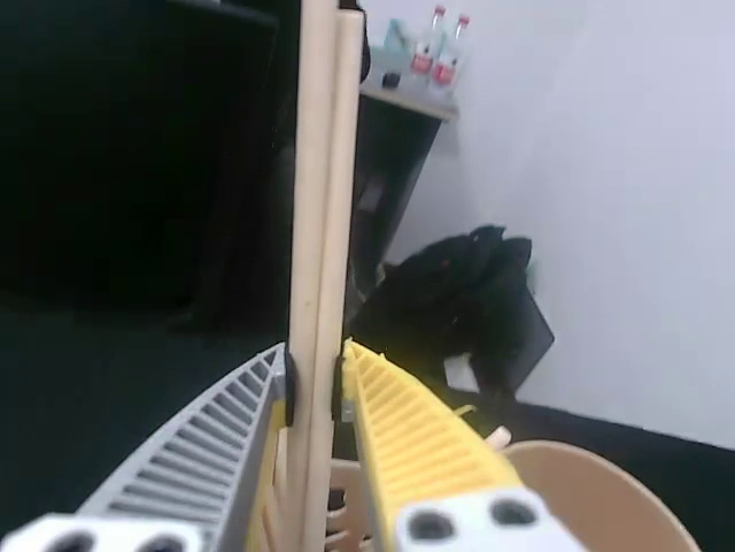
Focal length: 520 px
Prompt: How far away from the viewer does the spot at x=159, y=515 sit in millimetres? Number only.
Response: 74

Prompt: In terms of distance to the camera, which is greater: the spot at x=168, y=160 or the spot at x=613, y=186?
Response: spot at x=613, y=186

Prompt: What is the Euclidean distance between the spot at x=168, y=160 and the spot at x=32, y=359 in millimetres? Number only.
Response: 288

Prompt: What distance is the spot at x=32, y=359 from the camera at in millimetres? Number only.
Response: 365

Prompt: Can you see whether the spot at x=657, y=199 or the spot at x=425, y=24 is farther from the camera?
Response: spot at x=425, y=24

